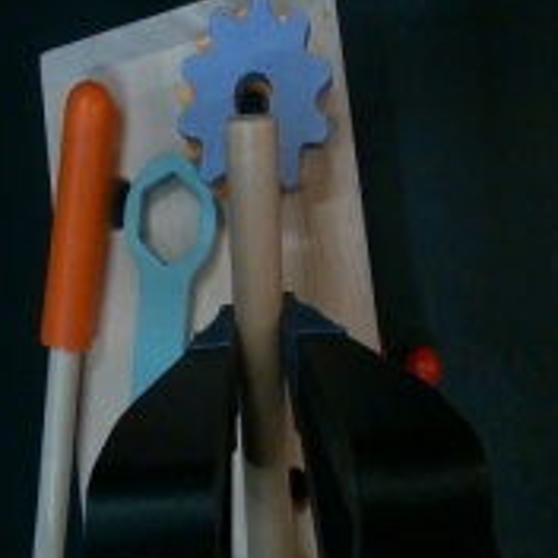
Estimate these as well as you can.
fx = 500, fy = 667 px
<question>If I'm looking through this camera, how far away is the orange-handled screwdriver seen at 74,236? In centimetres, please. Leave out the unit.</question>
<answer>19.8</answer>
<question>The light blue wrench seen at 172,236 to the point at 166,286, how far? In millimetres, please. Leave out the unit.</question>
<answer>17</answer>
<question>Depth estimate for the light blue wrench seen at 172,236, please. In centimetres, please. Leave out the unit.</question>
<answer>20.2</answer>
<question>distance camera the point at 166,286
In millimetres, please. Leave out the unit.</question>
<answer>196</answer>
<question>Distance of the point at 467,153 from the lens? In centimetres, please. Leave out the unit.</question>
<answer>30.8</answer>
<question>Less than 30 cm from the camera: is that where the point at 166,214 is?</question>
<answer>Yes.</answer>
